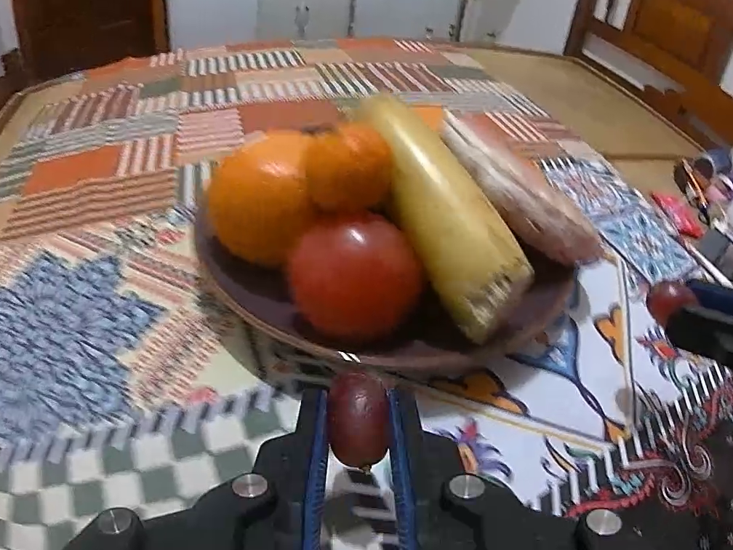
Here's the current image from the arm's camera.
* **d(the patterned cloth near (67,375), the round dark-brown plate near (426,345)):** 157mm
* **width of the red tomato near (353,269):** 47mm
